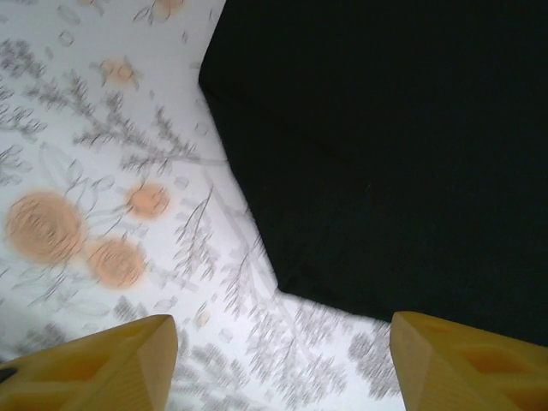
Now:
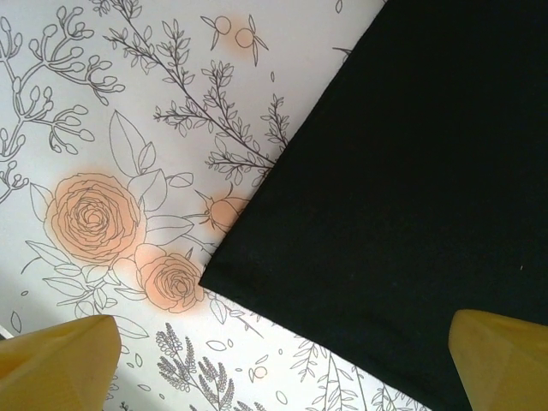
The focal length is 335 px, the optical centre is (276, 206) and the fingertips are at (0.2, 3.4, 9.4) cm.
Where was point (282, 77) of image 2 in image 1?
[159, 92]
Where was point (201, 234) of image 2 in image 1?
[130, 219]
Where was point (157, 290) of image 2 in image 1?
[106, 272]
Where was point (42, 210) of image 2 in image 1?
[1, 232]
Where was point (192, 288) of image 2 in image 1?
[133, 264]
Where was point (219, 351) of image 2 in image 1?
[168, 308]
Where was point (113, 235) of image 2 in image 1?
[62, 238]
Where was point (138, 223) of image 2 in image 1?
[79, 224]
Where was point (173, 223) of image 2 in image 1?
[106, 217]
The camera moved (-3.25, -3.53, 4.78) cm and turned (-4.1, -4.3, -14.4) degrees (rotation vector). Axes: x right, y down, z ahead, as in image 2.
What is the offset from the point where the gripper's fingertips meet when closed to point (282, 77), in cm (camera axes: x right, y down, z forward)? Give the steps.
Same point in image 1: (159, 92)
Lens distortion: small
Without the rotation = (159, 92) rotated by (4.1, 4.3, 14.4) degrees = (218, 44)
Disparity in x = 218 - 282 = -64 px
Pixels from centre = 218 - 276 = -58 px
Depth = (focal length · move right - pixels from centre · move ahead) / disparity = (335 · (-3.25) - (-58) · 4.78) / (-64) = (-1088.75 - (-277.24)) / (-64) = -811.51 / (-64) = 12.7 cm
Right of the camera = (x - centre x) · depth / focal length = (282 - 276) · 12.7 / 335 = 0.2 cm
Down from the camera = (y - centre y) · depth / focal length = (77 - 206) · 12.7 / 335 = -4.9 cm
From the fingertips = (right, down, depth) - fingertips = (0.2, -4.9, 12.7) - (0.2, 3.4, 9.4) = (0.0, -8.3, 3.3) cm
Would the fingertips close on that exact spot? no
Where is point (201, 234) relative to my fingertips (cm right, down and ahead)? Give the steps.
Same point in image 1: (130, 219)
Lens distortion: small
Without the rotation = (130, 219) rotated by (4.1, 4.3, 14.4) degrees = (163, 163)
Disparity in y = 163 - 234 = -71 px
Pixels from centre = 163 - 206 = -43 px
Depth = (focal length · move down - pixels from centre · move ahead) / disparity = (335 · (-3.53) - (-43) · 4.78) / (-71) = (-1182.55 - (-205.54)) / (-71) = -977.01 / (-71) = 13.8 cm
Right of the camera = (x - centre x) · depth / focal length = (201 - 276) · 13.8 / 335 = -3.1 cm
Down from the camera = (y - centre y) · depth / focal length = (234 - 206) · 13.8 / 335 = 1.2 cm
From the fingertips = (right, down, depth) - fingertips = (-3.1, 1.2, 13.8) - (0.2, 3.4, 9.4) = (-3.3, -2.2, 4.4) cm
Would the fingertips close on that exact spot? no
